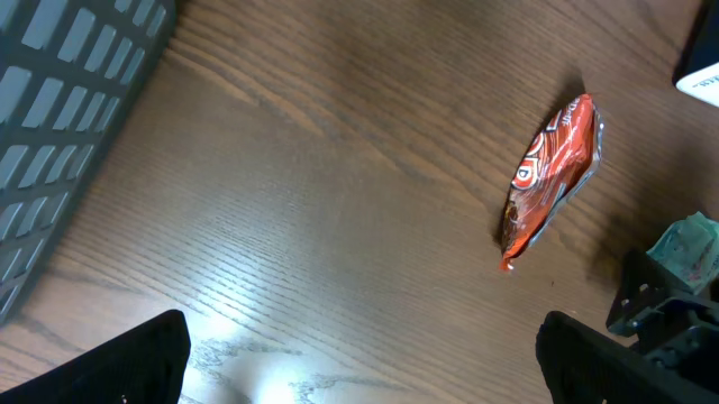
Fingertips to the orange-red snack wrapper at (560, 162), what's the distance, in cm? Number only. 28.7
